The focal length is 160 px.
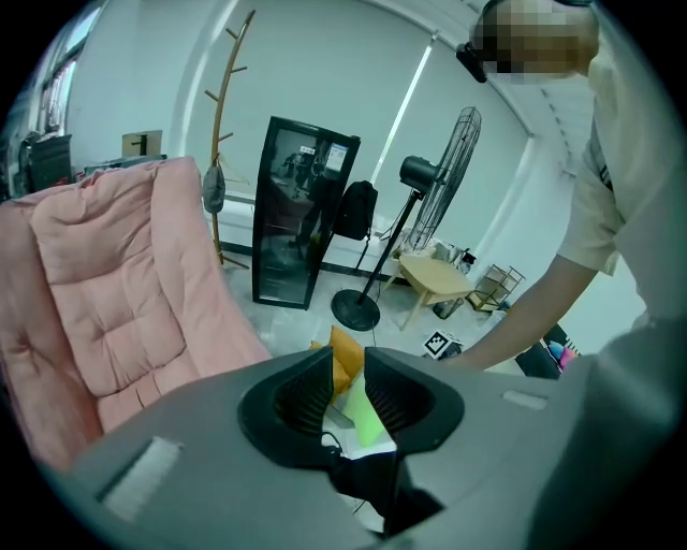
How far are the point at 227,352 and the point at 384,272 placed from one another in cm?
157.0

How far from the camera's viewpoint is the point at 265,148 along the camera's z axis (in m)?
0.521

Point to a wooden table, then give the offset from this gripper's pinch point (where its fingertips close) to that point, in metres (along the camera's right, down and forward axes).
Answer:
(436, 280), offset (0.703, 0.027, 1.064)

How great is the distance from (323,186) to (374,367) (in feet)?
2.385

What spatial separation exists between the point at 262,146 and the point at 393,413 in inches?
61.60

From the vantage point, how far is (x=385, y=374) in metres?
0.077

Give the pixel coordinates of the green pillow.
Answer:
(367,418)

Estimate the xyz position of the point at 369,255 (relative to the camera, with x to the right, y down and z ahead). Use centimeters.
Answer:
(23.3, -15.1, 155.4)

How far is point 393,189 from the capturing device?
1.443 m

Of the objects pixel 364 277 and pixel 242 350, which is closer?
pixel 242 350

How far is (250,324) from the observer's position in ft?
1.015

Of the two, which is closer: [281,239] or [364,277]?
[281,239]

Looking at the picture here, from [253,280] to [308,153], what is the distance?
0.741 m

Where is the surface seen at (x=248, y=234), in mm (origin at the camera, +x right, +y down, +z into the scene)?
(-860, -318, 1288)

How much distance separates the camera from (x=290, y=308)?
107.0 centimetres

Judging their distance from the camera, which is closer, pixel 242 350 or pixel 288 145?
pixel 242 350

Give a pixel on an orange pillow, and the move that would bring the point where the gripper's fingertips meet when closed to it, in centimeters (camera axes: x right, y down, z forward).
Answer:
(347, 351), offset (-0.2, 27.6, 50.4)

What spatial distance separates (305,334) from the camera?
0.957 metres

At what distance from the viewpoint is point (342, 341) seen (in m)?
0.638

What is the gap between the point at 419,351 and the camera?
112.5cm
